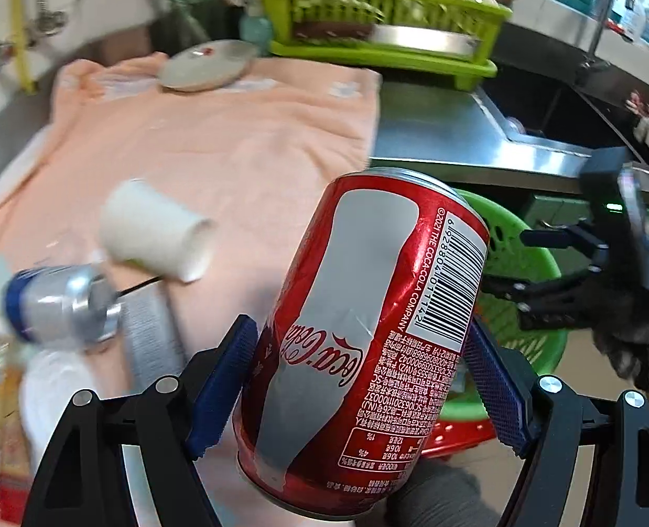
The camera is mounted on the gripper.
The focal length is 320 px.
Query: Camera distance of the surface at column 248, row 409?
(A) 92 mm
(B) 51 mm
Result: (A) 92 mm
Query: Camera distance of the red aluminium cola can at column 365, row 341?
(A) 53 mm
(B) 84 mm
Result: (B) 84 mm
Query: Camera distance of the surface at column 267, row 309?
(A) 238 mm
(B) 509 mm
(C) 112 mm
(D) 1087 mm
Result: (A) 238 mm
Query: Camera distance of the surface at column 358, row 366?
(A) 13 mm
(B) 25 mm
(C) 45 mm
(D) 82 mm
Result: (D) 82 mm
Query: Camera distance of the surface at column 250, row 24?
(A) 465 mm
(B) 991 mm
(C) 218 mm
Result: (A) 465 mm
